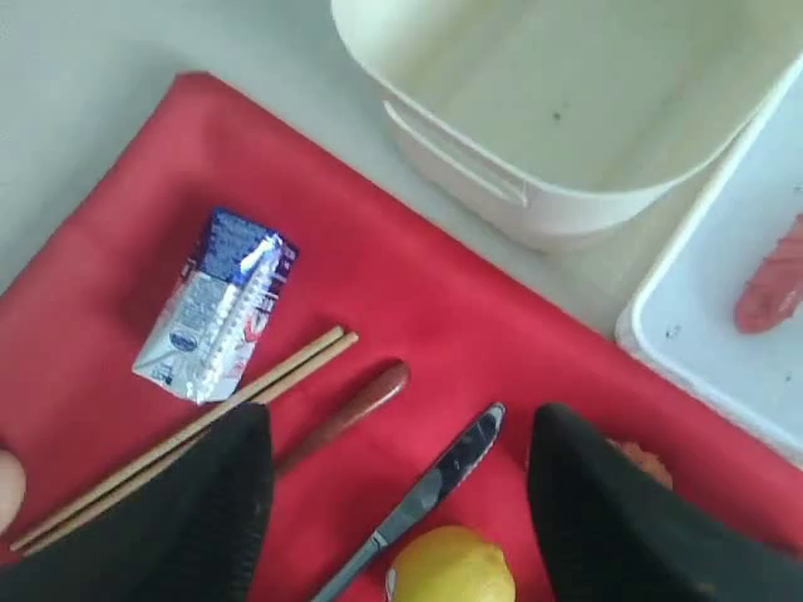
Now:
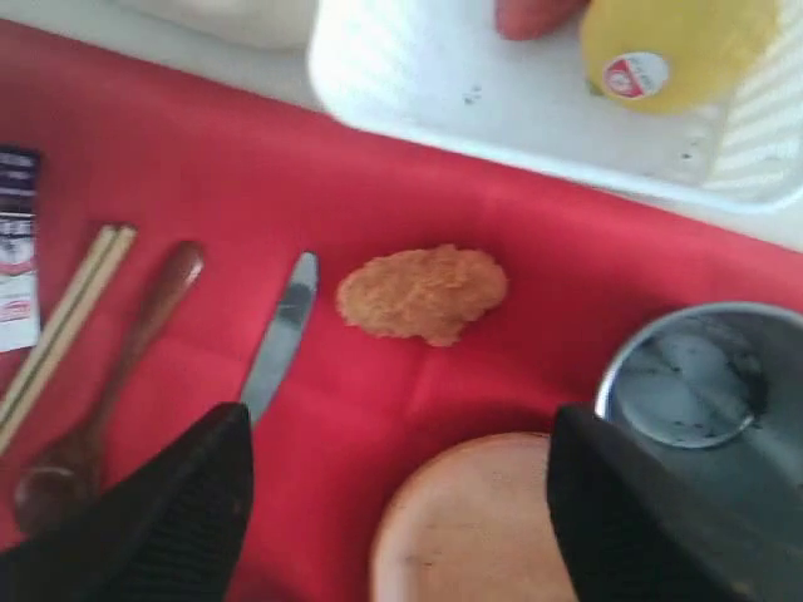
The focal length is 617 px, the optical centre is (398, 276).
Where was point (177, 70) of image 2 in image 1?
[442, 231]
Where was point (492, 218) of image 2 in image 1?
[667, 433]
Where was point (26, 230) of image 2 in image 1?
[271, 308]
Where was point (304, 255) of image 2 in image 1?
[495, 405]
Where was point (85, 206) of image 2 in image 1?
[320, 303]
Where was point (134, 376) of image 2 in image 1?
[311, 458]
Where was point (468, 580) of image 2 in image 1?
out of view
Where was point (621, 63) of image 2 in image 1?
out of view
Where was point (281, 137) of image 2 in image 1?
[511, 310]
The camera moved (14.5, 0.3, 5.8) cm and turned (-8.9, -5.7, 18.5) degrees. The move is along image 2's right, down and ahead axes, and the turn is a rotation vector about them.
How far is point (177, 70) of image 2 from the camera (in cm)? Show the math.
Same point in image 1: (442, 231)
Lens distortion: small
Corrected for the turn = (442, 231) rotated by (8.9, 5.7, -18.5) degrees = (472, 111)
Shift in x = 472 - 177 = 295 px
Pixels from centre = 472 - 398 = 74 px
Depth = (focal length · move right - pixels from centre · move ahead) / shift = (617 · 14.5 - 74 · 5.8) / 295 = (8946.5 - 429.2) / 295 = 8517.3 / 295 = 28.9 cm
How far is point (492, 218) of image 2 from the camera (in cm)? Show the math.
Same point in image 1: (667, 433)
Lens distortion: small
Corrected for the turn = (667, 433) rotated by (8.9, 5.7, -18.5) degrees = (760, 235)
Shift in x = 760 - 492 = 268 px
Pixels from centre = 760 - 398 = 362 px
Depth = (focal length · move right - pixels from centre · move ahead) / shift = (617 · 14.5 - 362 · 5.8) / 268 = (8946.5 - 2099.6) / 268 = 6846.9 / 268 = 25.5 cm
